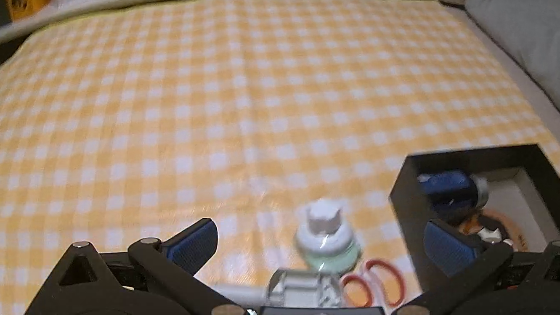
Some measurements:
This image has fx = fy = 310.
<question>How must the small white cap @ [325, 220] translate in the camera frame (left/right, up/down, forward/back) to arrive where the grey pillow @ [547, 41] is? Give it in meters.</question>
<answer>Right by 0.476 m, then up by 0.283 m, then forward by 0.249 m.</answer>
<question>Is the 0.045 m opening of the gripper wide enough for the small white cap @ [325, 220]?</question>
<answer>Yes.</answer>
